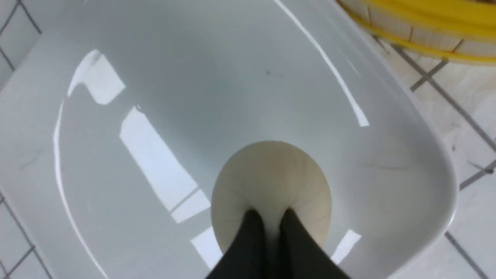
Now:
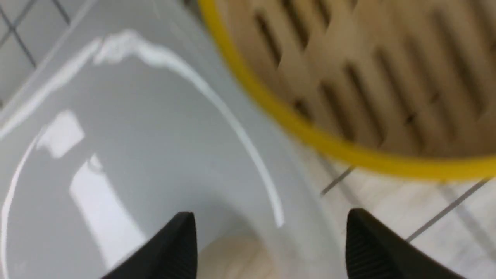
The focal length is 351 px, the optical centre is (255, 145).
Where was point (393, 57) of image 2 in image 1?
out of view
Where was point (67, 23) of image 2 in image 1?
out of view
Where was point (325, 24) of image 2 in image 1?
out of view
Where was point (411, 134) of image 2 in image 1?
out of view
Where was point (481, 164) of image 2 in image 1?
out of view
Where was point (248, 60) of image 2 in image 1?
out of view
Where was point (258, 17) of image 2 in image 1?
out of view
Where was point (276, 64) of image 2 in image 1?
out of view
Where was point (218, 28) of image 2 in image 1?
out of view
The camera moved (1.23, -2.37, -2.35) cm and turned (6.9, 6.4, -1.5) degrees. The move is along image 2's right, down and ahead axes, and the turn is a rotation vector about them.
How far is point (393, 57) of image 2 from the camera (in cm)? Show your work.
Same point in image 1: out of view, so can't triangulate
Estimated depth ≈ 17.0 cm
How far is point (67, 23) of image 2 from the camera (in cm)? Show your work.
Same point in image 1: out of view, so can't triangulate
Estimated depth ≈ 25.5 cm
